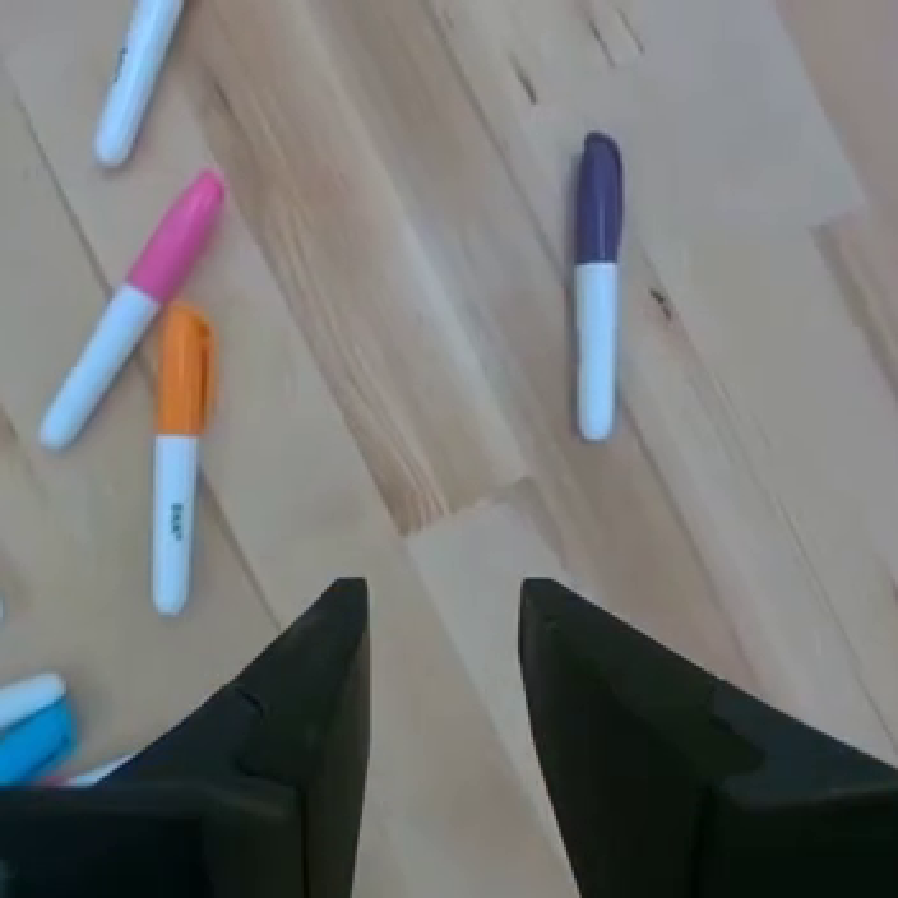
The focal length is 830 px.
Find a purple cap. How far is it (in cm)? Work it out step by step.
Pixel: (603, 161)
Opposite edges: (598, 133), (598, 261)
Apparent size = 261 - 133 = 128 px
Real size ≈ 3.7 cm
Depth = focal length · real size / apparent size = 830 · 3.7 / 128 = 24.0 cm
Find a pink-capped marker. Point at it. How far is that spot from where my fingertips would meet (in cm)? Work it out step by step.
Where the fingertips would meet: pixel (444, 605), depth ≈ 10.9 cm
Pink-capped marker: pixel (177, 241), depth ≈ 23.0 cm
Forward = object depth - fingertip depth = 23.0 - 10.9 = 12.1 cm
Right of the fingertips ≈ -6.3 cm
Down from the fingertips ≈ -8.1 cm
Straight-line distance = √(forward² + right² + down²) = √(12.1² + (-6.3)² + (-8.1)²) = 15.9 cm
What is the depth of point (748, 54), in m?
0.252
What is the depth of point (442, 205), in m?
0.247
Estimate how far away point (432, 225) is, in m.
0.247
